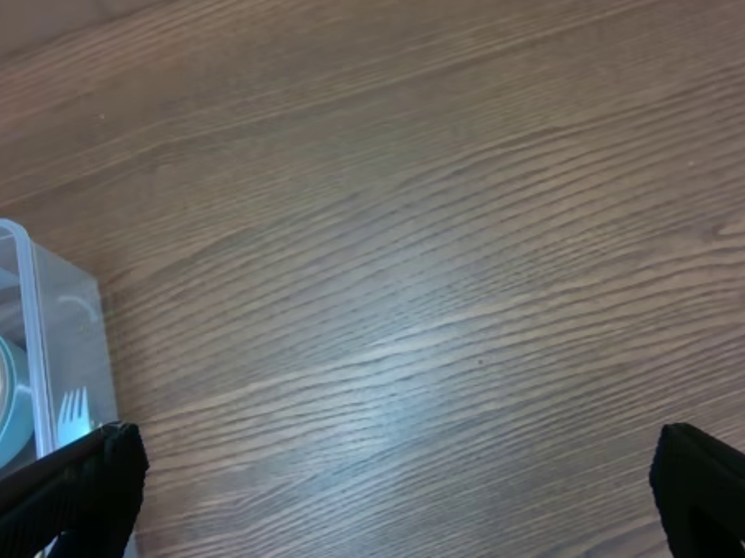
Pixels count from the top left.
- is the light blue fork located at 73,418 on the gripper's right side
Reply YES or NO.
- NO
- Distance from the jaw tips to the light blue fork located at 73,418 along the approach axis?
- Around 18.9 centimeters to go.
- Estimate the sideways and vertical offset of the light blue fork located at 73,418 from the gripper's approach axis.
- You'd move 20.0 centimeters left and 15.9 centimeters down.
